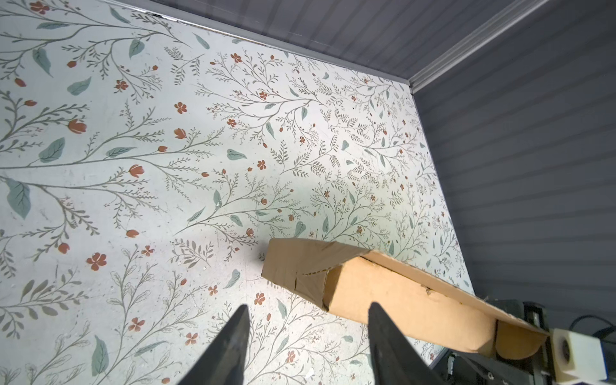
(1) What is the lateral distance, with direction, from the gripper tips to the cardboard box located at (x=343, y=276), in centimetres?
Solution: Right 3.0 centimetres
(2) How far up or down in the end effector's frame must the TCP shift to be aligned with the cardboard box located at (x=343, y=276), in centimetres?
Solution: Down 4.5 centimetres
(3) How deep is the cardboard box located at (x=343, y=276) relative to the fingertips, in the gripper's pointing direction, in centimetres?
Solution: Approx. 6.5 centimetres
